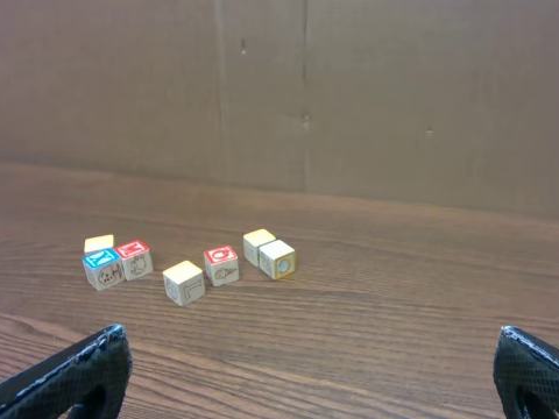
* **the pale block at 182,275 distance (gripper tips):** 32.0 cm.
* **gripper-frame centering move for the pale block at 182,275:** 13.2 cm to the left, then 15.2 cm down.
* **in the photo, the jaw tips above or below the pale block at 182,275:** Below.
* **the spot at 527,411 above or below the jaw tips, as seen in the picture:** Below.
